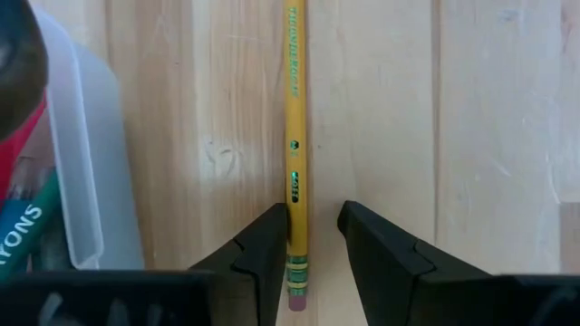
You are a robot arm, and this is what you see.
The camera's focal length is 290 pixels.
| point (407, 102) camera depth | 9.2 cm. |
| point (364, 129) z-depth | 9.3 cm. |
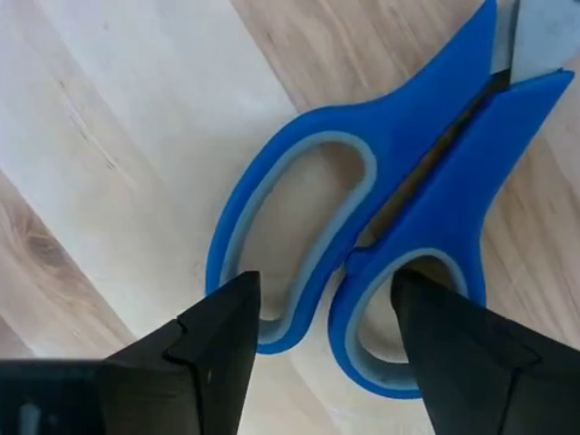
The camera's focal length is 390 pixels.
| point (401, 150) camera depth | 8.6 cm. |
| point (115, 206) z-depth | 11.1 cm. |
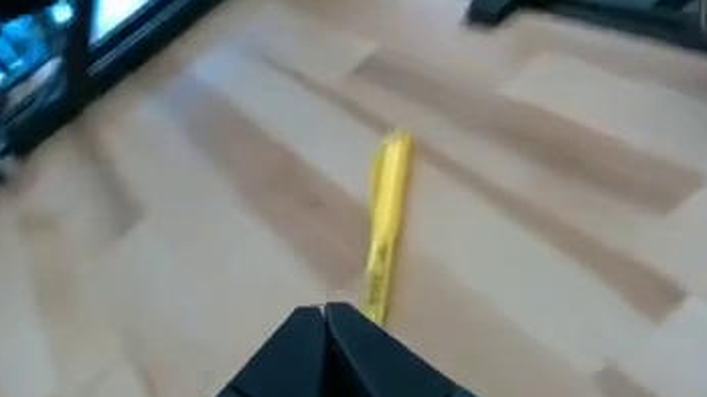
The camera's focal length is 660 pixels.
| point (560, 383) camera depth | 21.7 cm. |
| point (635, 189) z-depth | 26.0 cm. |
